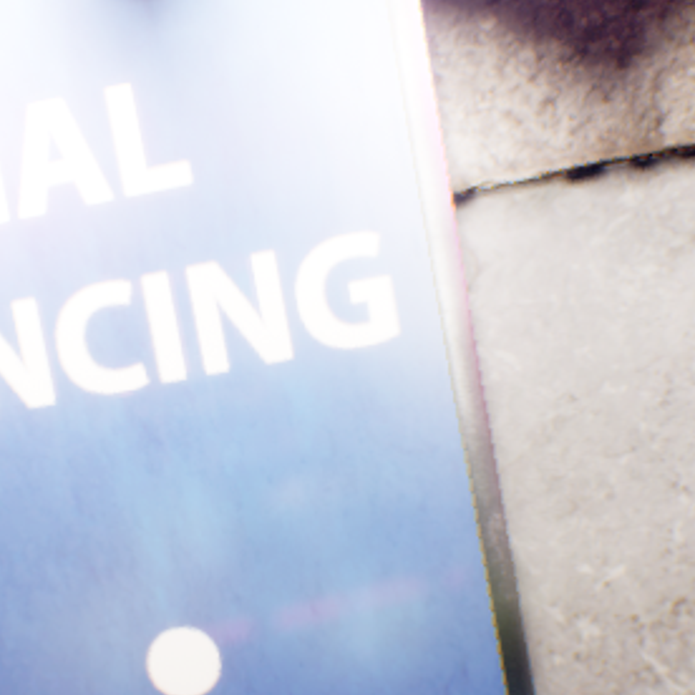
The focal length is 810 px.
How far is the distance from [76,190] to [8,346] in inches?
18.2

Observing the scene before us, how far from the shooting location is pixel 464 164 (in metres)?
2.89

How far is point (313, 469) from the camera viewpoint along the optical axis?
2.19m

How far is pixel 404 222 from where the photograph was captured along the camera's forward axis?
2.22 metres

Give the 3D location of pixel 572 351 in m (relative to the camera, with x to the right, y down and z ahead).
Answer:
(0.76, 0.03, 2.94)

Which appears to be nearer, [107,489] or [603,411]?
[107,489]

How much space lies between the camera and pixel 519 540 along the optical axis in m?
2.92

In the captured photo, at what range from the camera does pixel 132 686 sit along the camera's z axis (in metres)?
2.13

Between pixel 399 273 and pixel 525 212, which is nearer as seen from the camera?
pixel 399 273

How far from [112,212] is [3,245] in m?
0.31

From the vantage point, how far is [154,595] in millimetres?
2139

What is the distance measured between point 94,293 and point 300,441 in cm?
69

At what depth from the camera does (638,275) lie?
2.97m

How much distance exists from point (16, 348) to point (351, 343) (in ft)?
3.01

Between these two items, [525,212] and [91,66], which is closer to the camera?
[91,66]

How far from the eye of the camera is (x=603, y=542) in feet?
9.70

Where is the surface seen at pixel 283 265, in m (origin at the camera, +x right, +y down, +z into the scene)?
(-0.19, -0.21, 2.19)

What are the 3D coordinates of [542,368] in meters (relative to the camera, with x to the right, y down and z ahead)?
(0.65, 0.09, 2.93)

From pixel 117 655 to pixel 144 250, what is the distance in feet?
3.71

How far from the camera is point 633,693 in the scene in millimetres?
2963

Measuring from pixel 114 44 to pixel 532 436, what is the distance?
186 cm
